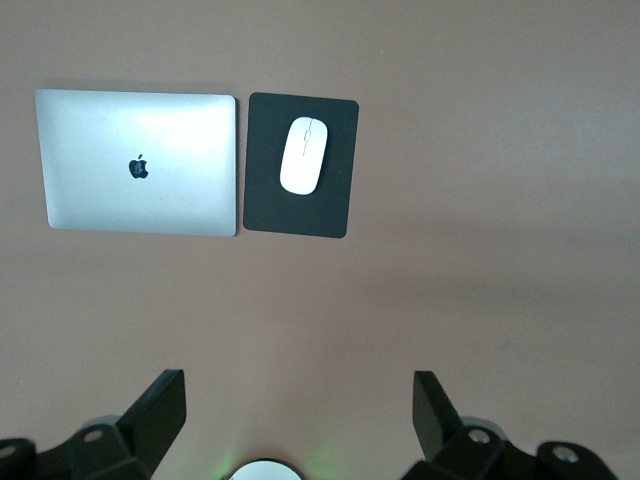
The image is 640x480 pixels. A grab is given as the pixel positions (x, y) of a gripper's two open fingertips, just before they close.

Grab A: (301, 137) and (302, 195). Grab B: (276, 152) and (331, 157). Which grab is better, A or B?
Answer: B

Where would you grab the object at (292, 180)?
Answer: [[278, 151], [329, 161]]

